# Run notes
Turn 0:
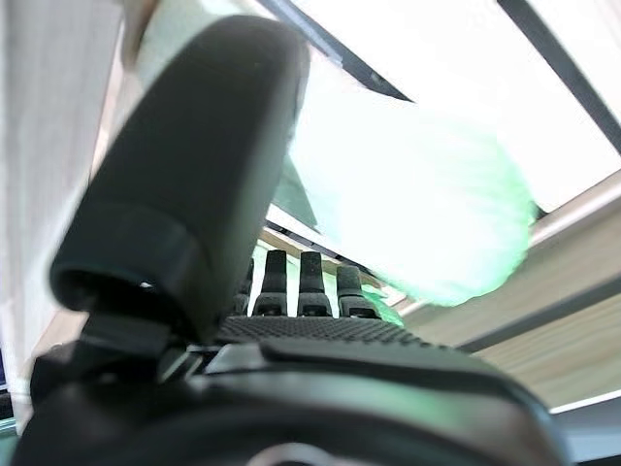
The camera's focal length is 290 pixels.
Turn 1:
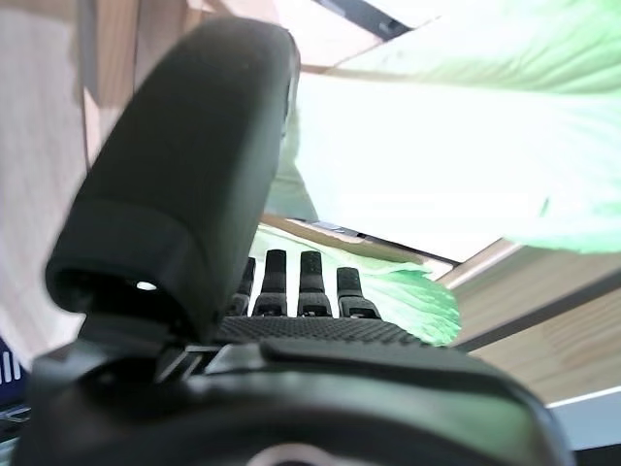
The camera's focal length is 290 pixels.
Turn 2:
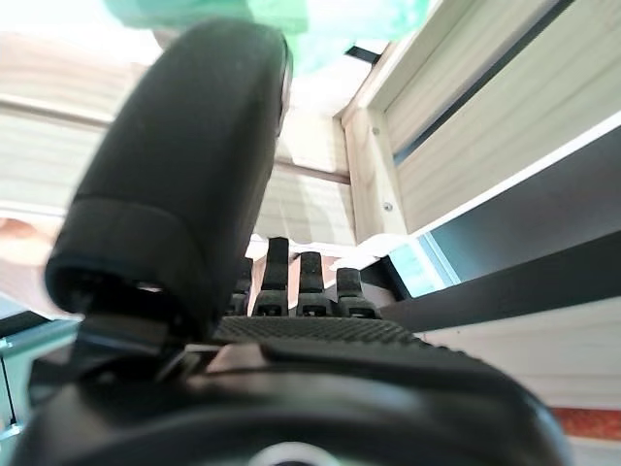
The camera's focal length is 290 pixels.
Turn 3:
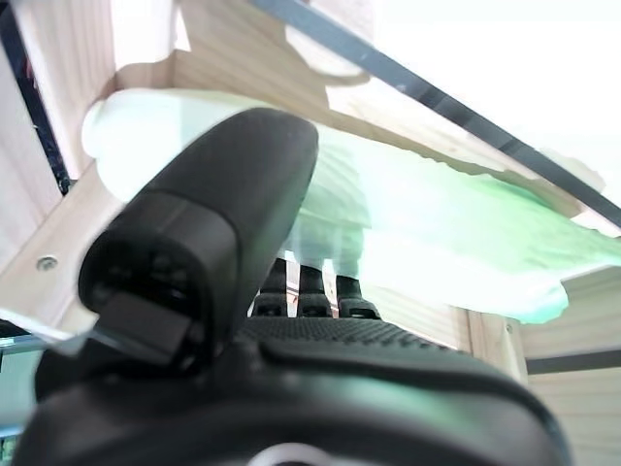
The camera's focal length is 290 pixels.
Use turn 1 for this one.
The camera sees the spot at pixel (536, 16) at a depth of sixteen centimetres.
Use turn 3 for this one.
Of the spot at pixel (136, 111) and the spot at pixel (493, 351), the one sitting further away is the spot at pixel (493, 351).
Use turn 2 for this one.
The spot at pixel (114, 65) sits twenty-three centimetres from the camera.
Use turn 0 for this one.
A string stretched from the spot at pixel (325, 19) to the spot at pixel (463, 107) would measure twelve centimetres.
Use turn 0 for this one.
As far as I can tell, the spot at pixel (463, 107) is twenty-two centimetres from the camera.
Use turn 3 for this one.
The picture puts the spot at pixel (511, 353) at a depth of twenty-five centimetres.
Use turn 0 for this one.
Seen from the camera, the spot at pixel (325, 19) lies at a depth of eighteen centimetres.
